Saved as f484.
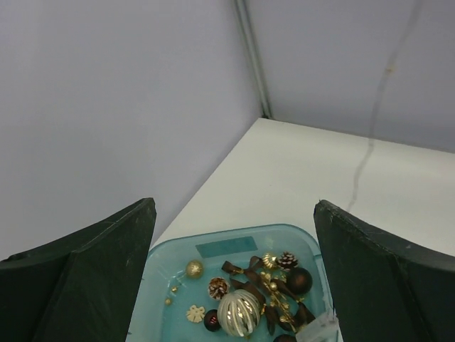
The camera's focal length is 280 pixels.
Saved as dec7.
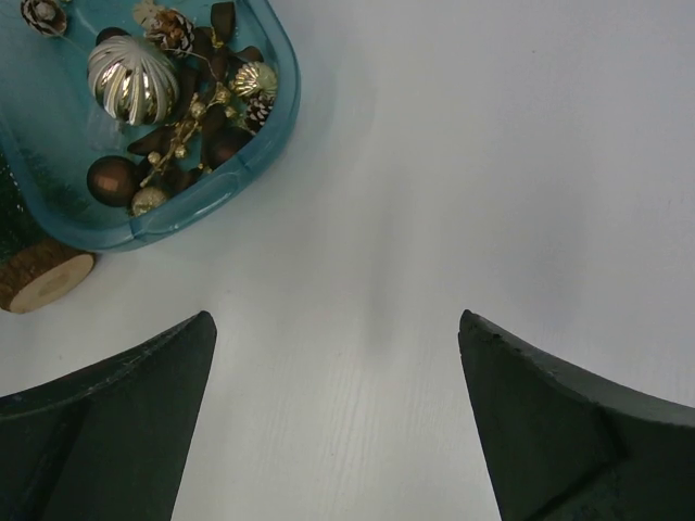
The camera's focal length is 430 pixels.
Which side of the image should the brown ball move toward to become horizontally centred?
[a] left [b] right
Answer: [b]
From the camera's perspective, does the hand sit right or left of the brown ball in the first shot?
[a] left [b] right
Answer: [a]
